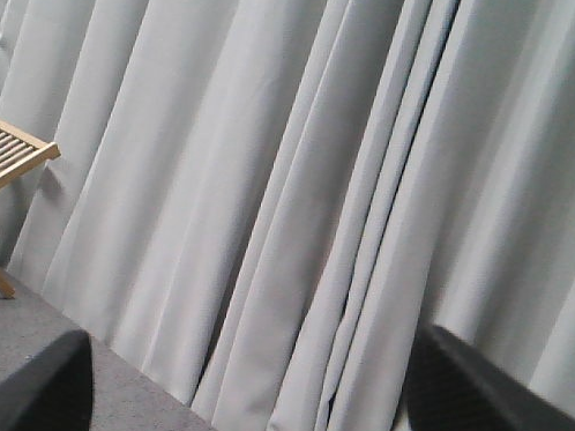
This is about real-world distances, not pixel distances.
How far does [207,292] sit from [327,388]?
0.740ft

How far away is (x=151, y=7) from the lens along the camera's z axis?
881 mm

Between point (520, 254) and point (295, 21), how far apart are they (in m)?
0.407

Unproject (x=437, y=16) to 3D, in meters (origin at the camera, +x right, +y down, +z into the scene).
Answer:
(0.165, -0.220, 0.639)

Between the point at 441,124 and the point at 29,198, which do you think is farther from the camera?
the point at 29,198

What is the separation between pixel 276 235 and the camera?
2.414ft

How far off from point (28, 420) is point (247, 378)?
0.705m

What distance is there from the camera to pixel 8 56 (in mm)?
1073

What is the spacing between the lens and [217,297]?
81.3 centimetres

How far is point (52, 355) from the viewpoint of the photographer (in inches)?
3.81

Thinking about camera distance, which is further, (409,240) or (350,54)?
(350,54)

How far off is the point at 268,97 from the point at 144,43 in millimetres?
251

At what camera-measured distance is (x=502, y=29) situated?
0.635 meters

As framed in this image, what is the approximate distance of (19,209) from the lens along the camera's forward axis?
106.3 cm

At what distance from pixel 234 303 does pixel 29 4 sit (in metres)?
0.686

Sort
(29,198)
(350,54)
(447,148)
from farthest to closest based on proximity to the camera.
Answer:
1. (29,198)
2. (350,54)
3. (447,148)

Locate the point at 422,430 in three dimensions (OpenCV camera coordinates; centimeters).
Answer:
(2.6, 4.1, 11.1)

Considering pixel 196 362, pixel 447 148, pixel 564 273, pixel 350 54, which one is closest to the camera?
pixel 564 273

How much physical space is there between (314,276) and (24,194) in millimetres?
621

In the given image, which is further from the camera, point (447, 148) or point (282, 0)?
point (282, 0)

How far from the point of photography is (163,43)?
2.841ft

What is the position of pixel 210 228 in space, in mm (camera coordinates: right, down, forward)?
(-110, 18, 806)

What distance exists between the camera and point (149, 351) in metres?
0.860
